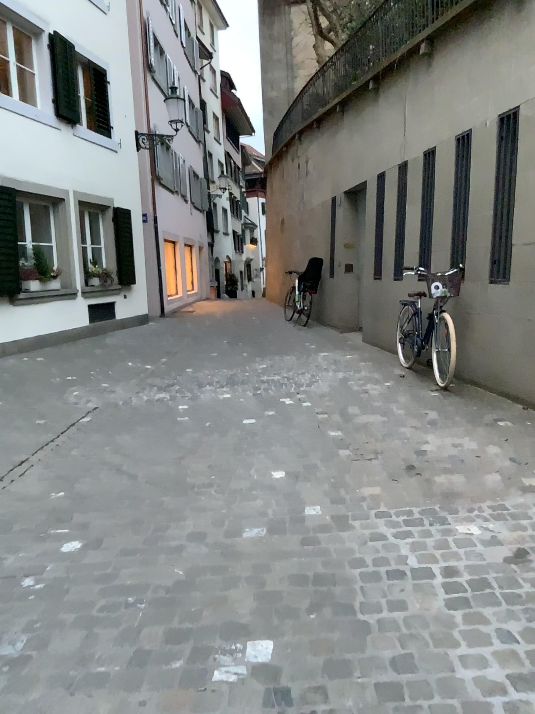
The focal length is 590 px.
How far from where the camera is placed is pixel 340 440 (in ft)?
13.3

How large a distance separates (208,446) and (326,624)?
2.16m

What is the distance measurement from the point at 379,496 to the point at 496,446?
104cm

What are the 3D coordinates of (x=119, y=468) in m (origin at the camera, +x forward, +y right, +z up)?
(3.80, -0.94, -0.76)

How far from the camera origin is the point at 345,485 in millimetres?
3273

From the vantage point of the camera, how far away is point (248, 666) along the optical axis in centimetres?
188

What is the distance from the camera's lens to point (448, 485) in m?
3.14

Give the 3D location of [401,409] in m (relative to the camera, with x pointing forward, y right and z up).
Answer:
(4.64, 1.05, -0.48)

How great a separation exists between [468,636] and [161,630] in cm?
104

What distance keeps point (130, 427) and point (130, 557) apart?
7.07 ft

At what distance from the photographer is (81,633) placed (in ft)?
6.93

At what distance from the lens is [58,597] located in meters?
2.36

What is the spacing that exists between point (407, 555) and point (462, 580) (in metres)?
0.27

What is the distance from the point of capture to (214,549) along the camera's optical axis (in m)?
2.65

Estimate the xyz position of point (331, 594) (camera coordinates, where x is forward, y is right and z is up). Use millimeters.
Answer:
(2232, 246, -921)

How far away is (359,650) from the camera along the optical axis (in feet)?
6.27

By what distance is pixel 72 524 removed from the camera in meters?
3.03
